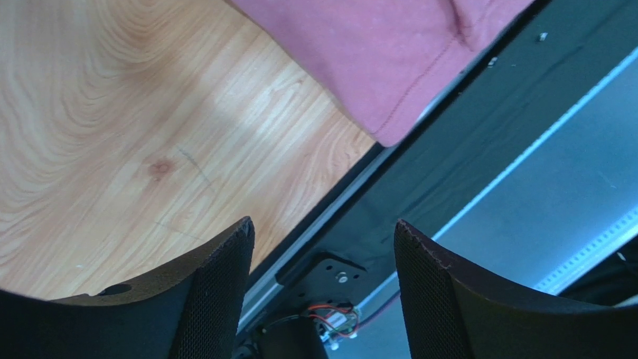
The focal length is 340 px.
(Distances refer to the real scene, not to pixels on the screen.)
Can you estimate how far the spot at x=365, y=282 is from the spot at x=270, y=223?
The segment joining the spot at x=270, y=223 and the spot at x=365, y=282 has a length of 14.6 cm.
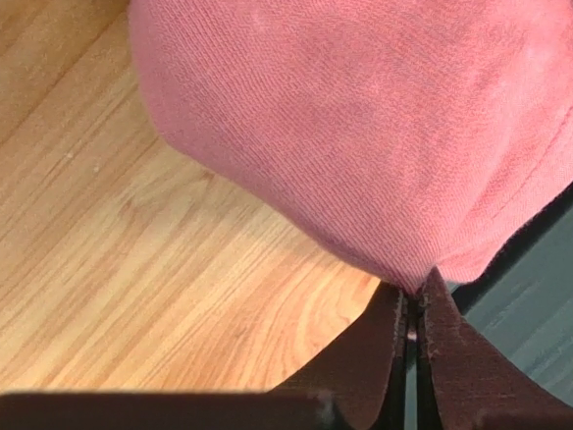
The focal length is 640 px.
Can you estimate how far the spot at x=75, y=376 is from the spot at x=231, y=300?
The segment joining the spot at x=231, y=300 and the spot at x=75, y=376 has a length of 4.2 cm.
